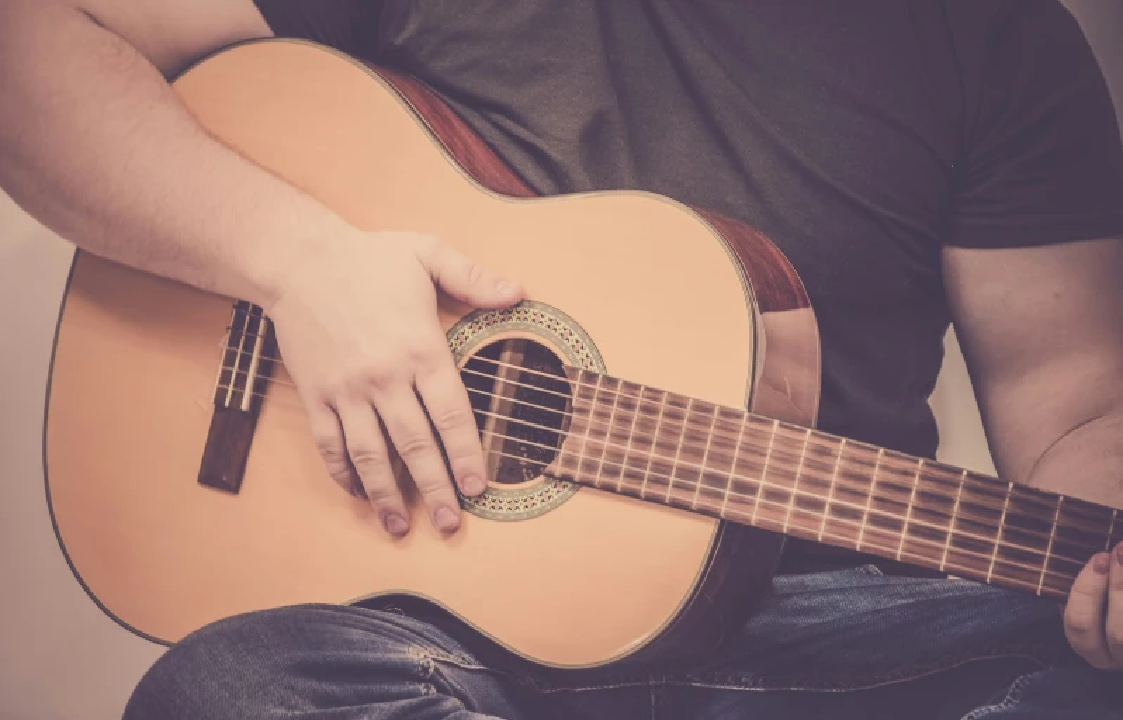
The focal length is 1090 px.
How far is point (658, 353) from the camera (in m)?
0.715
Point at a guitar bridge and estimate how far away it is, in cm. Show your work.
Location: (238, 397)
Endpoints: (218, 488), (256, 305)
Span in the image = sqrt((256 - 218)^2 + (488 - 305)^2) = 187 px
Actual span ≈ 13.4 cm
Depth = focal length * actual span / span in the image = 1090 * 13.4 / 187 = 78.1 cm
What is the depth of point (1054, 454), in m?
0.798
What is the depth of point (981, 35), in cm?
82.1
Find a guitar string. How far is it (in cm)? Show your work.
Location: (775, 485)
Endpoints: (255, 394), (1098, 542)
Span in the image = sqrt((1098 - 255)^2 + (542 - 394)^2) = 856 px
Actual span ≈ 53.6 cm
Depth = focal length * actual span / span in the image = 1090 * 53.6 / 856 = 68.3 cm
